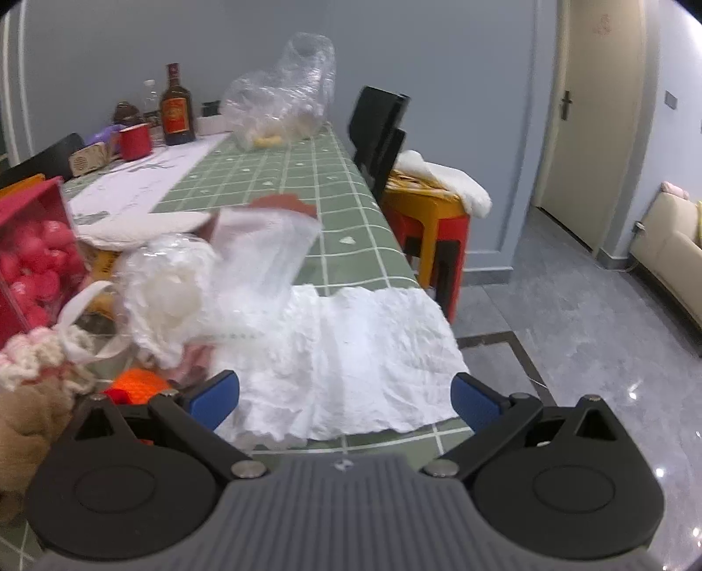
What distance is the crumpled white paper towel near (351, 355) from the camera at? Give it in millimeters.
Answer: 198mm.
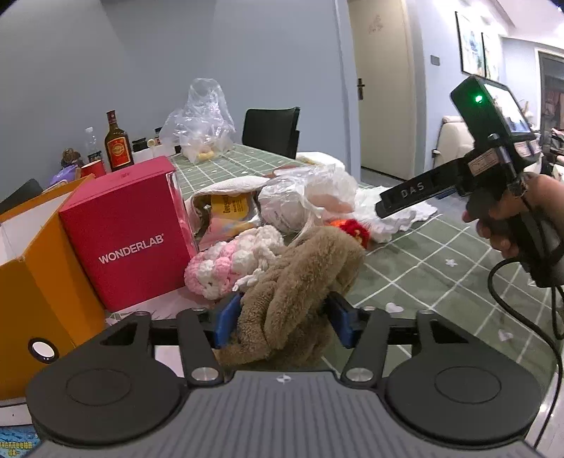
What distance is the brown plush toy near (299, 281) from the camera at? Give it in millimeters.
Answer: 124mm.
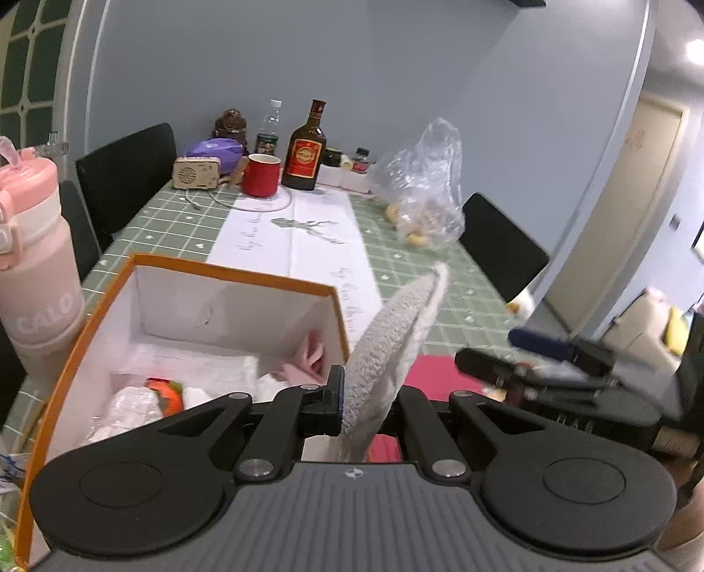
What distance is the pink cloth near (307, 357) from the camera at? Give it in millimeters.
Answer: 348mm.
